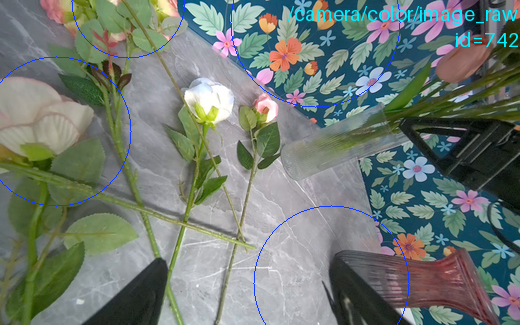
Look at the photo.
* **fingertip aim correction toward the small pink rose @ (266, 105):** Right: 30 mm, up: 21 mm
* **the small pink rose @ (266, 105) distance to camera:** 369 mm
